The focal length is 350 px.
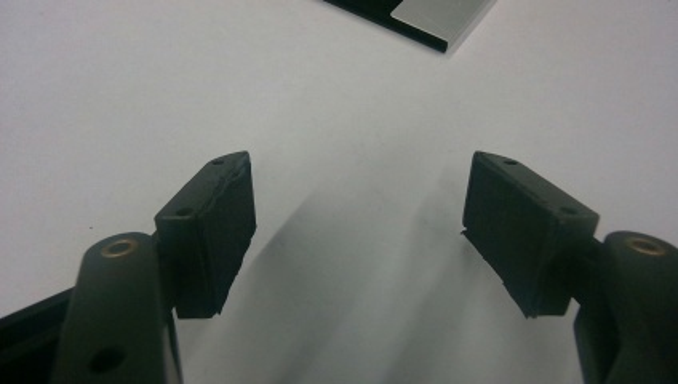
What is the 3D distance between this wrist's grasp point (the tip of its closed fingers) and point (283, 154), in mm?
39

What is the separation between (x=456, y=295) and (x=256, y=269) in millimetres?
61

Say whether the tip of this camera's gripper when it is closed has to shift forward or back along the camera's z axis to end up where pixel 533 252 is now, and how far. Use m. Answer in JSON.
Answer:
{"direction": "back", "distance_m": 0.038}

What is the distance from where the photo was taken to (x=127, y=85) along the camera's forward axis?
0.148 meters

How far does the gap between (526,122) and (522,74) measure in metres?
0.024

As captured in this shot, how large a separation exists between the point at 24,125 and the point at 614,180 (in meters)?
0.224

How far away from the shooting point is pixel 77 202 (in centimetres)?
12.3

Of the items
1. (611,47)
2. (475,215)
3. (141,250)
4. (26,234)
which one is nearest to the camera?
(141,250)

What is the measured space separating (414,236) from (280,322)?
0.048 meters

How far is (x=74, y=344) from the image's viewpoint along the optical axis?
0.049 meters

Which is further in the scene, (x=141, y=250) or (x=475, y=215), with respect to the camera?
(x=475, y=215)

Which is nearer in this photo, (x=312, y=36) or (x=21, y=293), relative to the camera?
(x=21, y=293)

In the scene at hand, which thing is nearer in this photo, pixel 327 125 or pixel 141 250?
pixel 141 250

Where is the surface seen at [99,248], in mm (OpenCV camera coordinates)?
(-47, 11, 68)

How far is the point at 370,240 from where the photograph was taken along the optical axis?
0.361 ft

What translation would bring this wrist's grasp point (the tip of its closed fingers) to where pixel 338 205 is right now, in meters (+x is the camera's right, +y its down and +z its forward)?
(-0.010, -0.002, 0.004)

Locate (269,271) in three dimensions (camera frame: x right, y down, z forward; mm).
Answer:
(-21, 25, 108)

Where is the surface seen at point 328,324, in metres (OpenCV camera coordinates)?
(-0.003, 0.038, 0.099)

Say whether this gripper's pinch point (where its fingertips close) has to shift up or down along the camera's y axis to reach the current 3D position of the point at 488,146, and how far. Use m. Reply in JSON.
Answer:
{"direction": "up", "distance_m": 0.023}

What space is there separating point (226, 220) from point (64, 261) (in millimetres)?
73

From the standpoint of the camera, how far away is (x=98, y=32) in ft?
0.538

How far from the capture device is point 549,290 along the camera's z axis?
73 mm

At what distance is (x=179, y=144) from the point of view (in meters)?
0.132

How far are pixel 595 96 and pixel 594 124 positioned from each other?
1.4 centimetres

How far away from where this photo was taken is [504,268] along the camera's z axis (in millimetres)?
84

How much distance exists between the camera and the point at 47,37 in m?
0.164

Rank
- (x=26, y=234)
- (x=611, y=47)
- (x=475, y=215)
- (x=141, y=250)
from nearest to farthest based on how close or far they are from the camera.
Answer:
(x=141, y=250) → (x=475, y=215) → (x=26, y=234) → (x=611, y=47)
